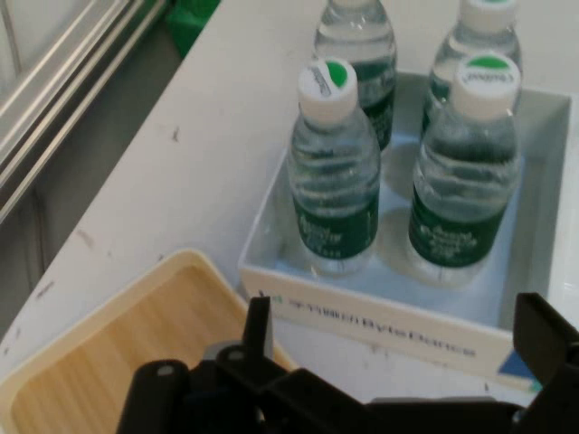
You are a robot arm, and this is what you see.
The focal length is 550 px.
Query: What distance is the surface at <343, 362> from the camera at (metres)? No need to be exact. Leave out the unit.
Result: 0.40
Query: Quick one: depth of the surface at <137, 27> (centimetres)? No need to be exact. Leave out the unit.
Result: 71
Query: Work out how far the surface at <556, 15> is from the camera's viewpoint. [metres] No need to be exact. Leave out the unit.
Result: 0.55
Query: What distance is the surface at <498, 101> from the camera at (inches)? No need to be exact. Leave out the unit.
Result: 11
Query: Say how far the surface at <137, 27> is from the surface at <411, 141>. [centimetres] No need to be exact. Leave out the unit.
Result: 41
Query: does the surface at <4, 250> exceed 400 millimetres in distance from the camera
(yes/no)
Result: yes
